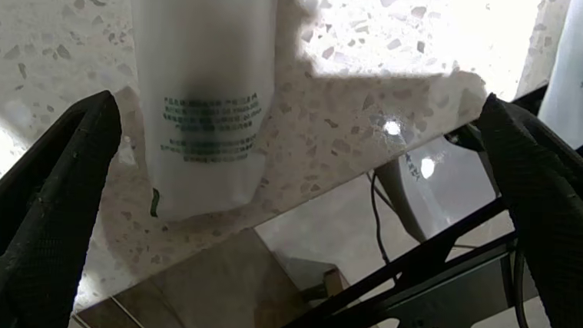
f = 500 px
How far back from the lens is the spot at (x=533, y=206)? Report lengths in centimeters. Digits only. 10.9
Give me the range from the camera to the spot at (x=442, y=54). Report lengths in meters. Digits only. 0.139
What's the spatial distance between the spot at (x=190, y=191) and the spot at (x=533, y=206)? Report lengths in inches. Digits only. 3.2
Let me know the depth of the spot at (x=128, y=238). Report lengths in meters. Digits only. 0.162
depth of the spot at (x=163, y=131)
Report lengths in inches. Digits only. 4.9
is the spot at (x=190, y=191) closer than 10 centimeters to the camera No
